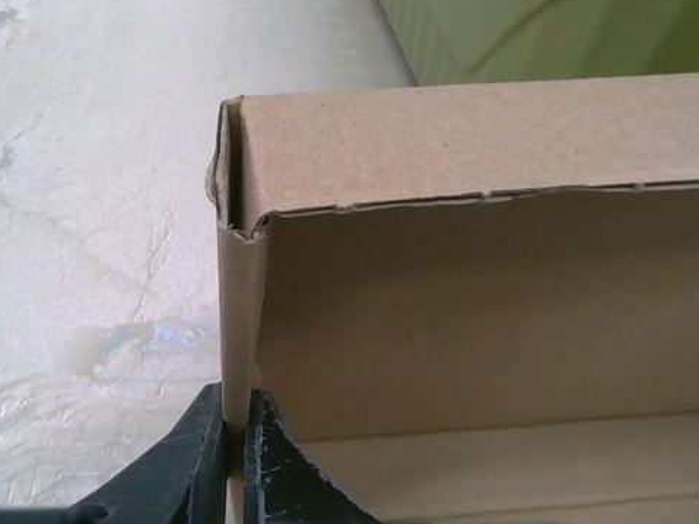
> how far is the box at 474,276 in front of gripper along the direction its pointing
0.7 centimetres.
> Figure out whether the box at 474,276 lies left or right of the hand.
Right.
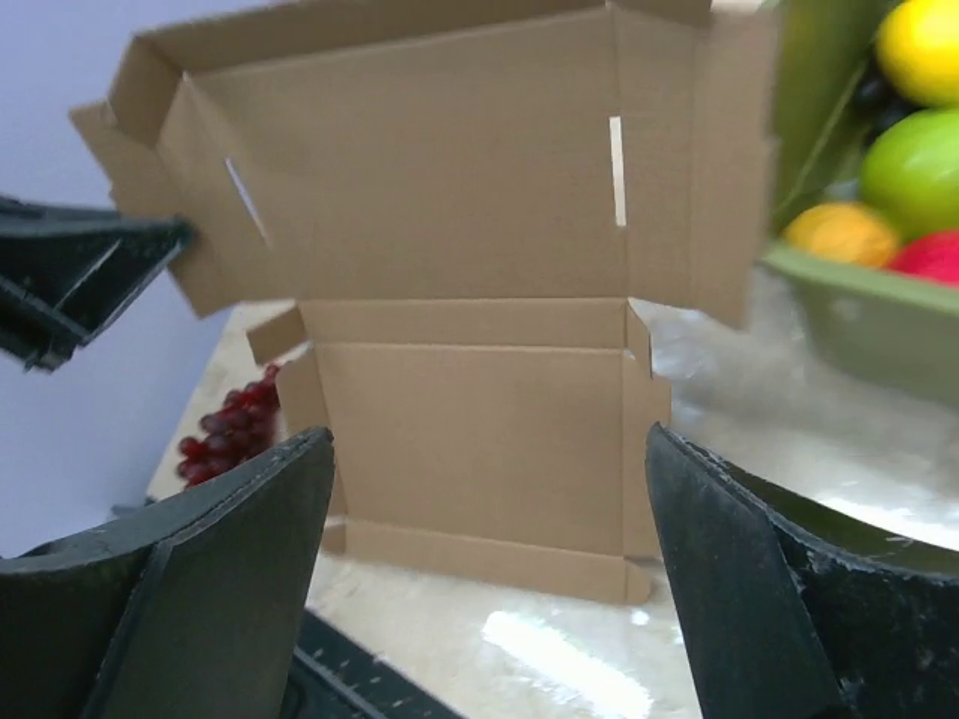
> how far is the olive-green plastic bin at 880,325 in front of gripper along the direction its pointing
8.1 centimetres.
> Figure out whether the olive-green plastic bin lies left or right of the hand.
Right.
